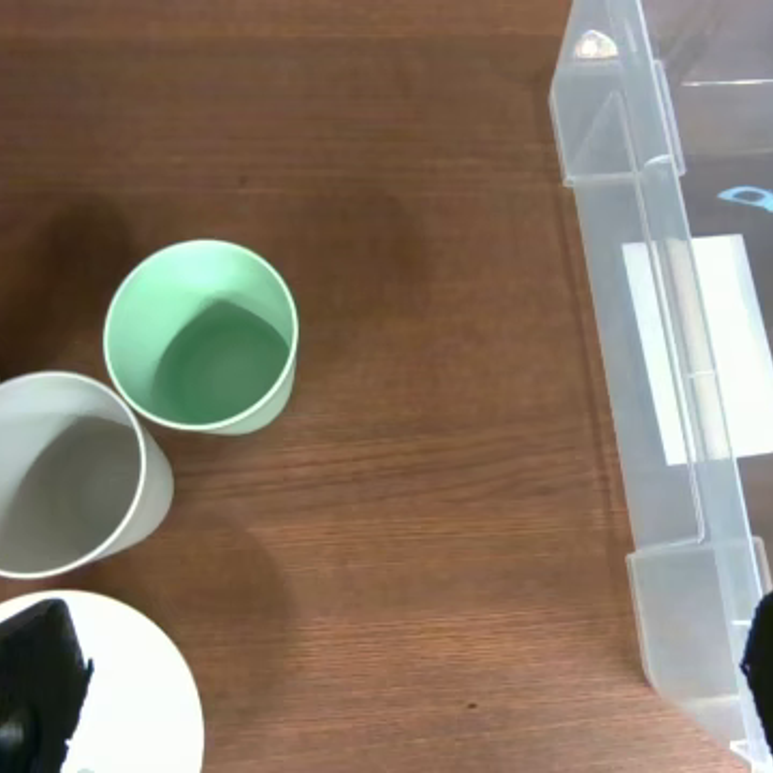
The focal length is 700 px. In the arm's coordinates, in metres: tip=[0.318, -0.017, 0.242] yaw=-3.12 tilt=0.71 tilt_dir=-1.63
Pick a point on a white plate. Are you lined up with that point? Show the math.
White plate: at (142, 733)
Spot straight below the gripper: (384, 588)
Gap right in the picture ≈ -0.105 m
Gap up in the picture ≈ -0.063 m
Picture right, in the arm's axes = (cos(yaw), sin(yaw)) = (cos(-3.12), sin(-3.12)) = (-1.000, -0.022)
Picture up, in the arm's axes = (-sin(yaw), cos(yaw)) = (0.022, -1.000)
Move = gap right · picture right + gap up · picture up = -0.105 · (-1.000, -0.022) + (-0.063) · (0.022, -1.000) = (0.104, 0.065) m
Target = tip + move = (0.318, -0.017) + (0.104, 0.065) = (0.422, 0.048) m
Distance to move = √(0.104² + 0.065²) = 0.123 m
Lined up (within 0.02 m)? 0.123 ≥ 0.02, so no
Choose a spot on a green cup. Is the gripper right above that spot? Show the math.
Green cup: at (202, 310)
Spot straight below the gripper: (384, 588)
Gap right in the picture ≈ -0.091 m
Gap up in the picture ≈ 0.129 m
Picture right, in the arm's axes = (cos(yaw), sin(yaw)) = (cos(-3.12), sin(-3.12)) = (-1.000, -0.022)
Picture up, in the arm's axes = (-sin(yaw), cos(yaw)) = (0.022, -1.000)
Move = gap right · picture right + gap up · picture up = -0.091 · (-1.000, -0.022) + 0.129 · (0.022, -1.000) = (0.094, -0.127) m
Target = tip + move = (0.318, -0.017) + (0.094, -0.127) = (0.412, -0.144) m
Distance to move = √(0.094² + (-0.127)²) = 0.158 m
Lined up (within 0.02 m)? 0.158 ≥ 0.02, so no
